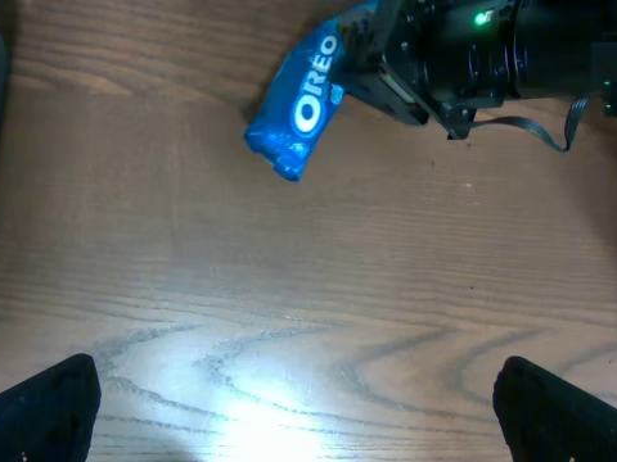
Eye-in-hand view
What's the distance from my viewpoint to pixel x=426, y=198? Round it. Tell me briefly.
From the viewpoint of this photo, pixel x=426, y=198 is 0.37 m away.
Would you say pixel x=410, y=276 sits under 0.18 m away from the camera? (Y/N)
N
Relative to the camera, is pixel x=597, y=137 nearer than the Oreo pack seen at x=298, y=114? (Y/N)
N
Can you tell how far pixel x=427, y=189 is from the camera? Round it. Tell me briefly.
Pixel x=427, y=189 is at a depth of 0.37 m.
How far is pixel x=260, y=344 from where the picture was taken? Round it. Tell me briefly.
Along the camera's viewing axis, pixel x=260, y=344 is 0.35 m out.
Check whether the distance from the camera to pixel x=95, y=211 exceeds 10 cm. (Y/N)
Y
